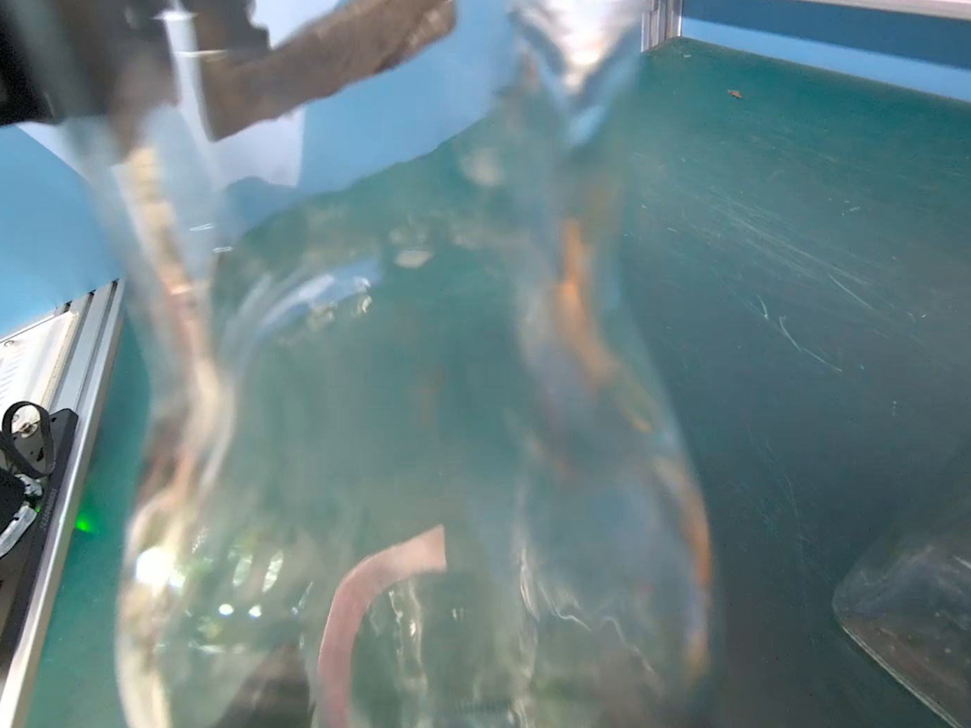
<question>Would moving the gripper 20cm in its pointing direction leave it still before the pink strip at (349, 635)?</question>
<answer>No</answer>
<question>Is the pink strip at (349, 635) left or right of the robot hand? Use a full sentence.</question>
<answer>Compared with the jaws, the pink strip at (349, 635) is off to the left.</answer>
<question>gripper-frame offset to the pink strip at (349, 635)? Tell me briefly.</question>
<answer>You'd move 4.6cm left, 12.4cm down and 9.1cm forward.</answer>
